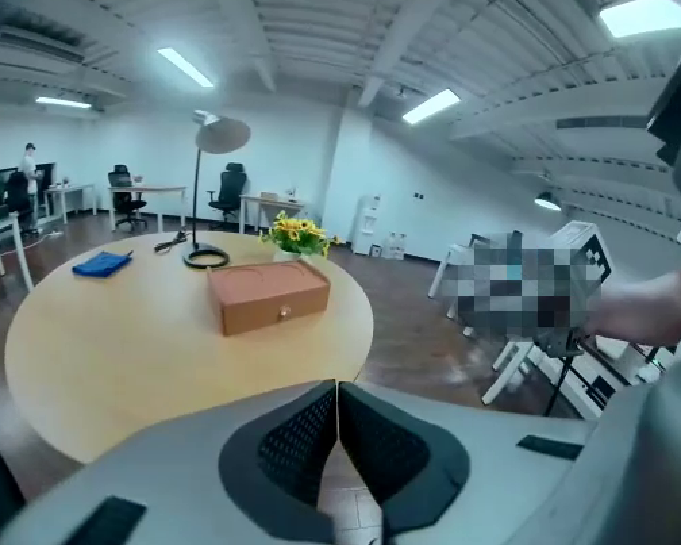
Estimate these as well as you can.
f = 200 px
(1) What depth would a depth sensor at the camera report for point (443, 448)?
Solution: That's 40 mm.
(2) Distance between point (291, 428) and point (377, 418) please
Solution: That's roughly 32 mm.
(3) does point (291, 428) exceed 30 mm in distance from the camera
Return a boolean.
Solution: True
